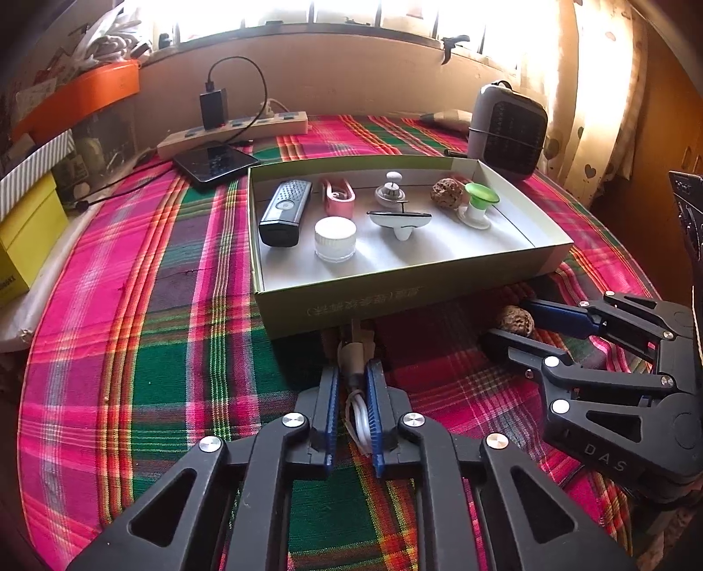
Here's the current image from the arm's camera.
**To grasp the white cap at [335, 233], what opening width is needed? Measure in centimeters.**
2.5 cm

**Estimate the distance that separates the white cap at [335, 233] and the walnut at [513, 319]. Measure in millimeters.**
117 mm

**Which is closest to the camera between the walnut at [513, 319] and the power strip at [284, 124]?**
The walnut

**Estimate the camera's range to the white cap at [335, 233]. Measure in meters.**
0.165 m

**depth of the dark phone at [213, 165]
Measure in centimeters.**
26.1 cm

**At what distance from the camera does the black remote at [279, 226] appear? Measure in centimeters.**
16.4 cm

